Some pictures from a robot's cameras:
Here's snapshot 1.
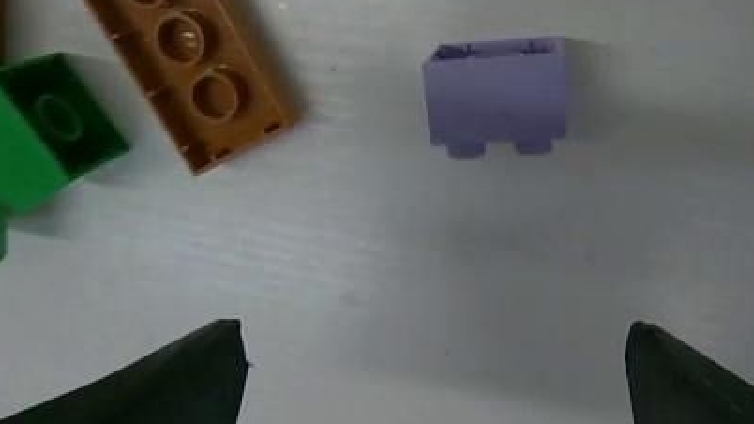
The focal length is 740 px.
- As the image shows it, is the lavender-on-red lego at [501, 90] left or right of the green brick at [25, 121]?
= right
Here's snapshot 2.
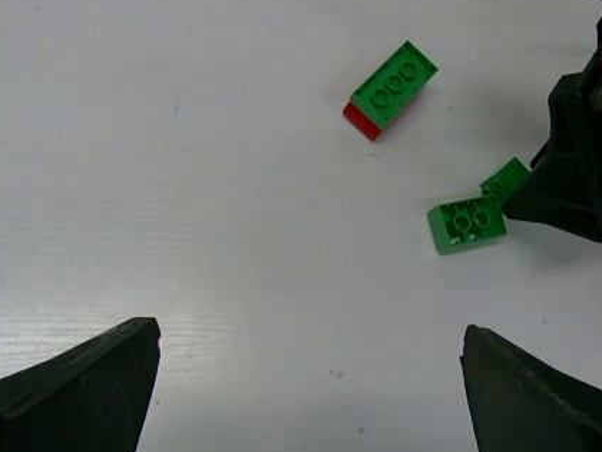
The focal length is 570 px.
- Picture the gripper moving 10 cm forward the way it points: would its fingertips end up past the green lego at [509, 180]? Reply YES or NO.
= NO
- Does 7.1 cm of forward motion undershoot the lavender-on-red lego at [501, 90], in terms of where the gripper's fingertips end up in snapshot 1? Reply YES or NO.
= NO
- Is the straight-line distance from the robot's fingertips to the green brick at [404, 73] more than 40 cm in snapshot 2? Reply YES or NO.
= NO
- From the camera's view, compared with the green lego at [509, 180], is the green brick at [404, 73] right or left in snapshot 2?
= left
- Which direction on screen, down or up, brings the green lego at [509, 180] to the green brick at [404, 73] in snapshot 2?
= up
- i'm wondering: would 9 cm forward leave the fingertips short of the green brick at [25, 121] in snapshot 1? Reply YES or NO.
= NO
